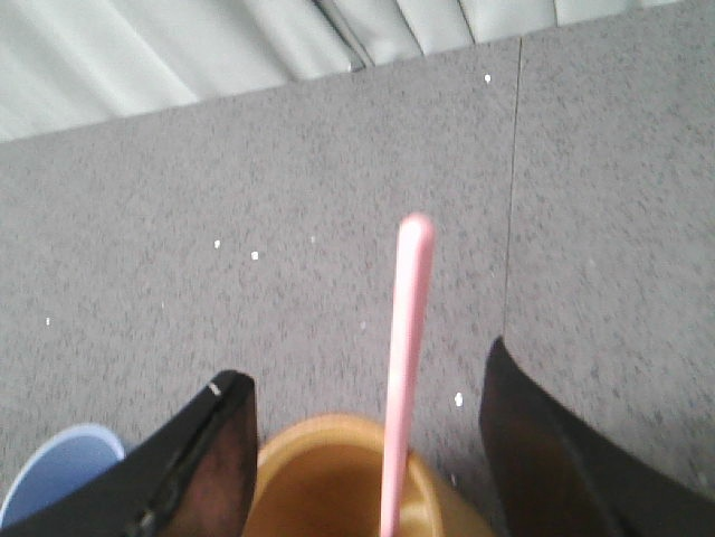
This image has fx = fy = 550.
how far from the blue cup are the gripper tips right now 240 millimetres
